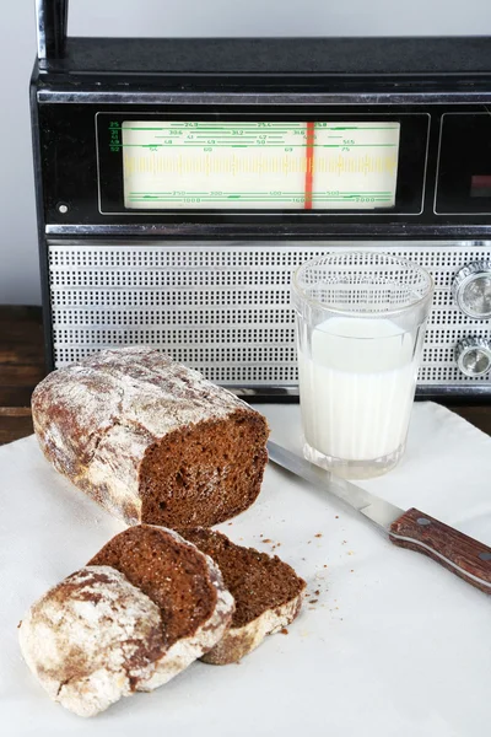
How wide is the white milk, for grasping purposes (mm)? Leave out the unit.
=> 58
Ignore everything else; how wide is the clear drinking glass near (359, 356) (mm)? Leave out the unit.
=> 62
How far does the camera sit from the clear drinking glass near (359, 356) (mm)? Leave out the unit.
=> 807
how long is the clear drinking glass near (359, 356)
In mm, please. Leave out the unit.
=> 116
